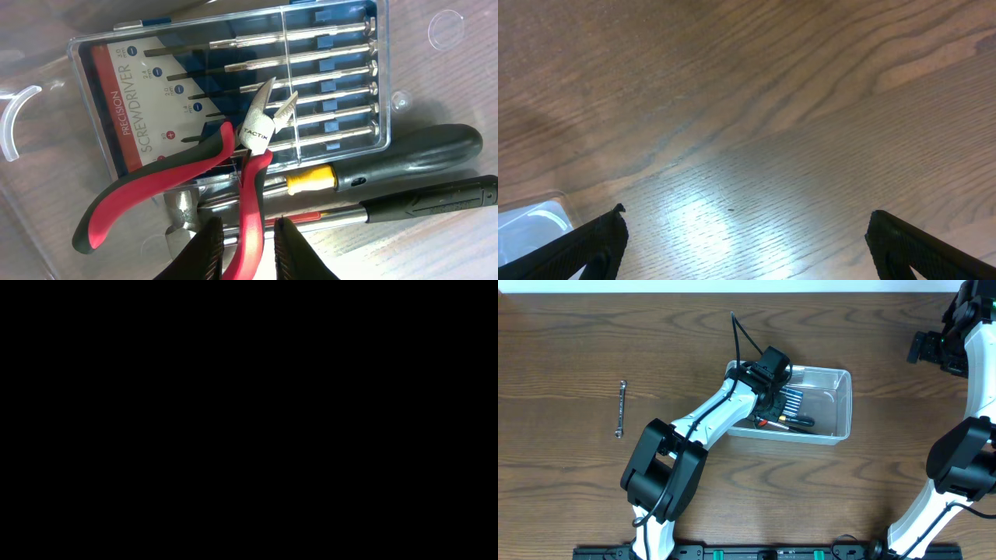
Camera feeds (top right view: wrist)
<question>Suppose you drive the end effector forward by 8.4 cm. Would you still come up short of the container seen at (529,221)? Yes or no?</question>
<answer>Yes</answer>
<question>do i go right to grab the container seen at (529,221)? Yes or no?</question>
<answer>No</answer>
